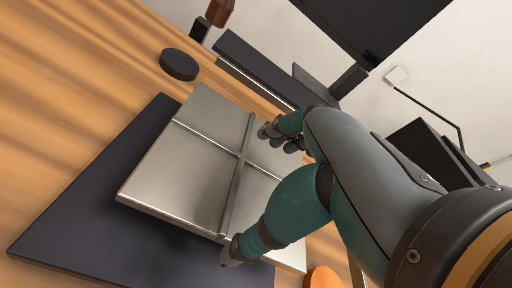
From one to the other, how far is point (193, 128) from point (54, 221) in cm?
12.9

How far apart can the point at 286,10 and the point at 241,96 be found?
121.3 centimetres

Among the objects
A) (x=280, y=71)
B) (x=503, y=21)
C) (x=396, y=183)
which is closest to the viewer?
(x=396, y=183)

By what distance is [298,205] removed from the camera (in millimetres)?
98

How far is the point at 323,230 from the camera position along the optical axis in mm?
354

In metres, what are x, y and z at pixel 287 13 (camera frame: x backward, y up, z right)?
(-1.376, 0.847, 0.205)

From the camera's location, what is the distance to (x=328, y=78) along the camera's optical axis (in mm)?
1623

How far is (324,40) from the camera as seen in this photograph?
145.2 cm

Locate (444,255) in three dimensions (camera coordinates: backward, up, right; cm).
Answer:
(-5.0, -2.6, 4.5)

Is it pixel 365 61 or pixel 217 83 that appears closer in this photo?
pixel 217 83

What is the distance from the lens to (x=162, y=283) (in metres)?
0.176

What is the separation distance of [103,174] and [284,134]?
171mm

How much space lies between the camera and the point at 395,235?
64 millimetres

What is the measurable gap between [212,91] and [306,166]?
0.696 ft

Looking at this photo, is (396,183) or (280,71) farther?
(280,71)

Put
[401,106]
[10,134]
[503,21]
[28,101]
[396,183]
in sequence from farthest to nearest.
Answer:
[401,106] > [503,21] > [28,101] > [10,134] > [396,183]

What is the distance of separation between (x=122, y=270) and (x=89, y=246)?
0.031 metres

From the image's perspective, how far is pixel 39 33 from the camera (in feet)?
0.863

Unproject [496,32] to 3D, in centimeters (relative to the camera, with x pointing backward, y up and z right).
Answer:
(-129.4, 68.1, 146.8)

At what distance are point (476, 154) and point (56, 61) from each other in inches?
108.83

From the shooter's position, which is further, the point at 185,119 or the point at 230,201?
the point at 185,119

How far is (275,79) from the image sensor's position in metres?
0.566

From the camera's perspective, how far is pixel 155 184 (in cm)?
16.8
